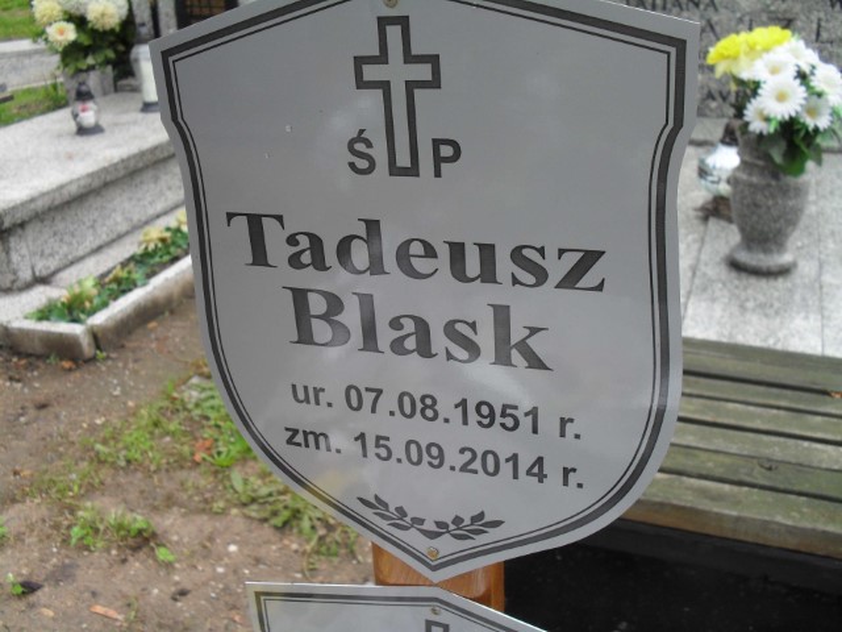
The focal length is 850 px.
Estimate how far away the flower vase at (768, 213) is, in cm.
155.8
